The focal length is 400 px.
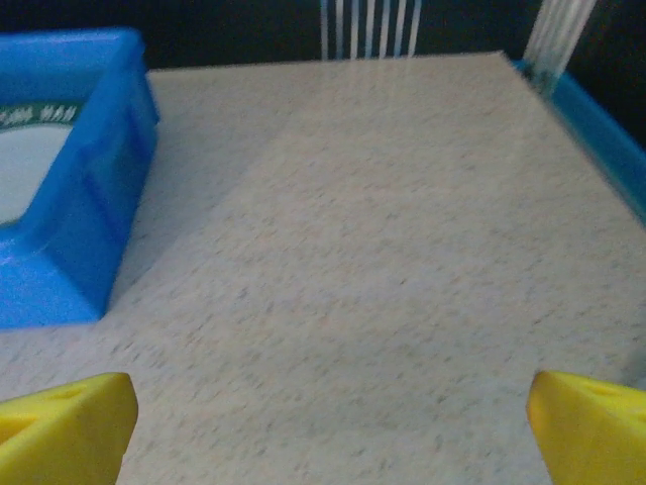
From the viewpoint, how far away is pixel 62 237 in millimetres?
214

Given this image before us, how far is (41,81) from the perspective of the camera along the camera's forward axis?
34.5 cm

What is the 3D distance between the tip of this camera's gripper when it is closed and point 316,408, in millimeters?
145

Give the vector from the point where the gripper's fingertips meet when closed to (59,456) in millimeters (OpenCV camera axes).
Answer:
(-48, 2, -24)

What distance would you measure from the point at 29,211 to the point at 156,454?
0.14m

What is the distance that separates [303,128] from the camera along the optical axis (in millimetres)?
405

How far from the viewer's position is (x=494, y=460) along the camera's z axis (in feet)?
0.68

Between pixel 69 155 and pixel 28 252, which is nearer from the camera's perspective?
pixel 28 252

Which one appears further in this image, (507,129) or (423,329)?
(507,129)

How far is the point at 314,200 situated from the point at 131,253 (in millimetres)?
150

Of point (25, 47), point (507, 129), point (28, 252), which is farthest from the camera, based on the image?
point (507, 129)

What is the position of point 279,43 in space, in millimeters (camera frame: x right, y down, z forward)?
(-56, -248, 481)

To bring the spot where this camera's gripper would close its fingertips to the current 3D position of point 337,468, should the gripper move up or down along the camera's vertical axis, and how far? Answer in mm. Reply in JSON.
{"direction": "down", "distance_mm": 81}

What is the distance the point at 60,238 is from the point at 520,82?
19.20 inches

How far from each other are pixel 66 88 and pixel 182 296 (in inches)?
9.19

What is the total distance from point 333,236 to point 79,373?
0.19m

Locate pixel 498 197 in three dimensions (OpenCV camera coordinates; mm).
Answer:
(148, -42, 336)

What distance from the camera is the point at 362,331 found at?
256 mm

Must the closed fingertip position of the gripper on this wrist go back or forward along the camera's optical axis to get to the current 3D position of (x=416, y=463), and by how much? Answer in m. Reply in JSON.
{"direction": "forward", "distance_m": 0.113}

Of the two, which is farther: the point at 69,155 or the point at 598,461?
the point at 69,155

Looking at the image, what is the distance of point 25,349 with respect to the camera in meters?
0.25

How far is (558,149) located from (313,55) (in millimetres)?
305

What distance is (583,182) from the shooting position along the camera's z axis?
0.35 meters

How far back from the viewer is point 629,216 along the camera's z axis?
0.32m

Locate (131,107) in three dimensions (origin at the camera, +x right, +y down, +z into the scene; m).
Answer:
(-0.153, -0.110, 0.311)

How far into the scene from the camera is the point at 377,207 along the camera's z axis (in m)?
0.33

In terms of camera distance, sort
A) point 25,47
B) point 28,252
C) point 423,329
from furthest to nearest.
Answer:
point 25,47, point 423,329, point 28,252
